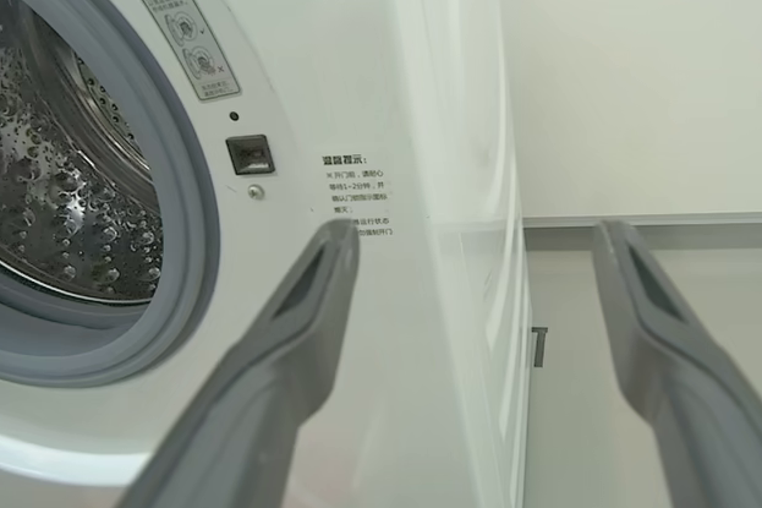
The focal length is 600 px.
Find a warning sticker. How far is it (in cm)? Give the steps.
Pixel: (357, 179)
Edges: (329, 197), (390, 192)
Apparent size = √((390 − 329)² + (197 − 192)²) = 61 px
Physical size ≈ 2.8 cm
Depth = focal length × physical size ÷ apparent size = 600 × 2.8 ÷ 61 = 27.5 cm
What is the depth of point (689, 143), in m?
0.823
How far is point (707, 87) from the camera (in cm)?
78.4
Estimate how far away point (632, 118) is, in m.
0.818
